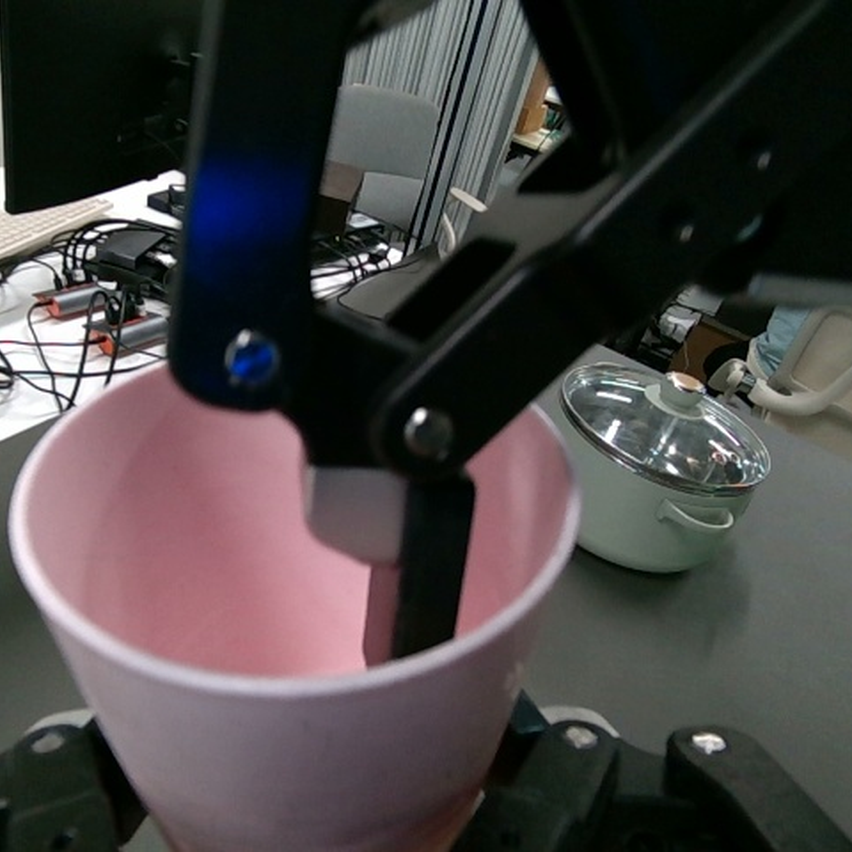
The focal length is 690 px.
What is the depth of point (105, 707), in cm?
8.7
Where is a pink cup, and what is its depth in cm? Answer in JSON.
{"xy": [203, 620], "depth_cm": 14.1}
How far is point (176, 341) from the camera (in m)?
0.082
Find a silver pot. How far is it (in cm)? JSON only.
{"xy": [670, 462], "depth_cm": 69.2}
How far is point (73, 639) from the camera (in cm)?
7.7
